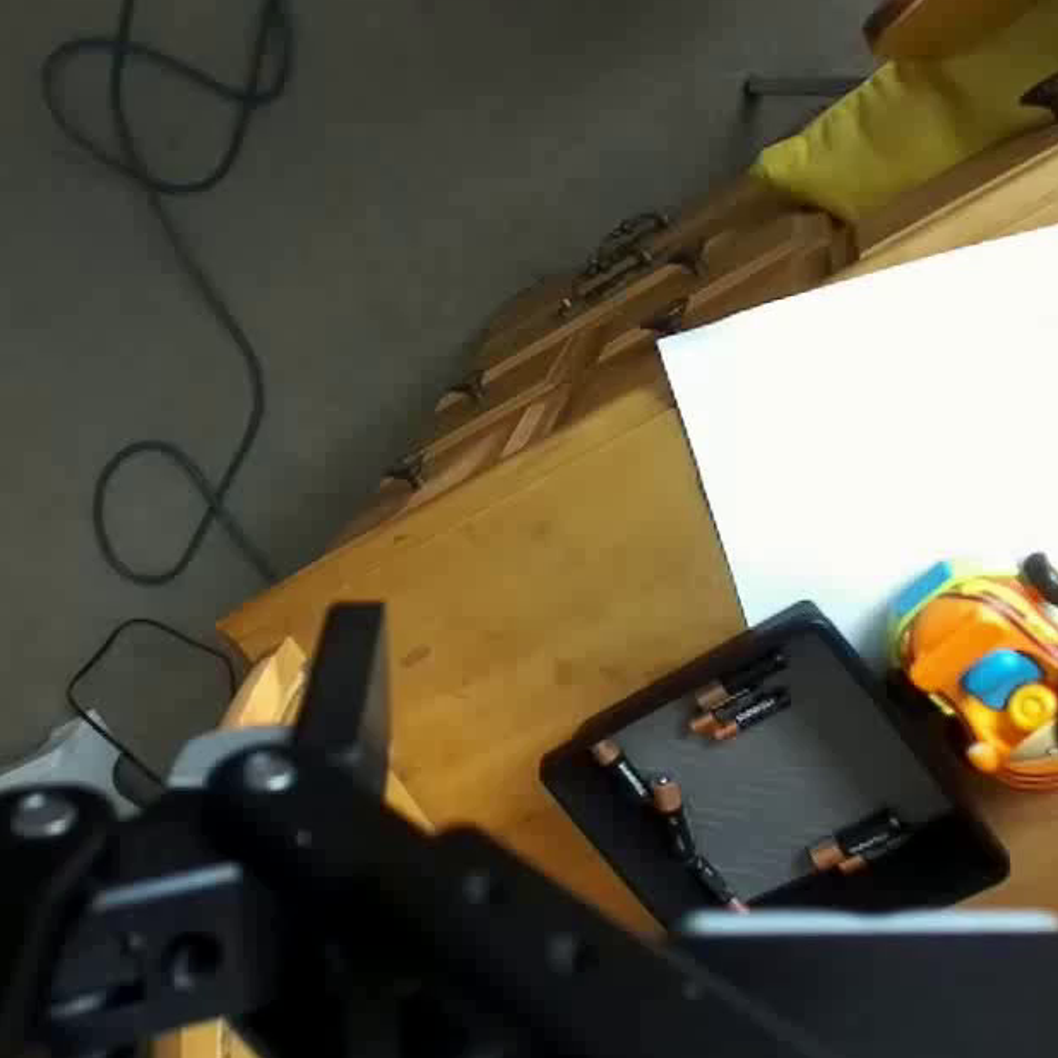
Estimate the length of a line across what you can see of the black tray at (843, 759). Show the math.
True span: about 17.7 cm
Edge pixels: (632, 889), (933, 722)
Apparent span = sqrt((933 - 632)^2 + (889 - 722)^2) = 344 px
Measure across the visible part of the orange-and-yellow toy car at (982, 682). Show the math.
True span: about 9.6 cm
Edge pixels: (981, 573), (983, 771)
Apparent span = sqrt((983 - 981)^2 + (771 - 573)^2) = 198 px
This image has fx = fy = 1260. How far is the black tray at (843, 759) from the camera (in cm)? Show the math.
Distance from the camera = focal length * true span / apparent span = 1260 * 17.7 / 344 = 64.8 cm
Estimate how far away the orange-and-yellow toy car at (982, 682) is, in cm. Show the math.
Distance from the camera = focal length * true span / apparent span = 1260 * 9.6 / 198 = 61.1 cm
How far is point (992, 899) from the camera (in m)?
0.67
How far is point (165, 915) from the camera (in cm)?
11.1
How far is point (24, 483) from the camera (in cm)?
169.6
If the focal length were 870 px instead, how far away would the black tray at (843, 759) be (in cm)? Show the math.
Distance from the camera = focal length * true span / apparent span = 870 * 17.7 / 344 = 44.8 cm
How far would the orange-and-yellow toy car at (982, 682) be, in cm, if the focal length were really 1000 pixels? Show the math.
Distance from the camera = focal length * true span / apparent span = 1000 * 9.6 / 198 = 48.5 cm
